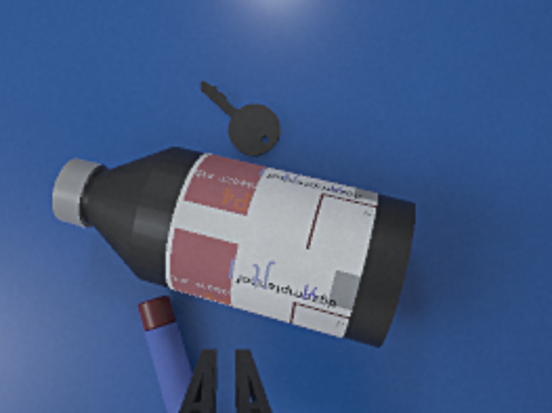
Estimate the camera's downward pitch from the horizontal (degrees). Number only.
81
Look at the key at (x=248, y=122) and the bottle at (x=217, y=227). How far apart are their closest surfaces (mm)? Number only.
18
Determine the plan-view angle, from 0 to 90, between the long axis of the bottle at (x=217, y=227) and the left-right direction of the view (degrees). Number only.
15
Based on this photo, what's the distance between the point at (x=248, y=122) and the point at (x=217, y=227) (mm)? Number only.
82
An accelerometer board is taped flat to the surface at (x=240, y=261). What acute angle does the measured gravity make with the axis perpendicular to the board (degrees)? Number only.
20
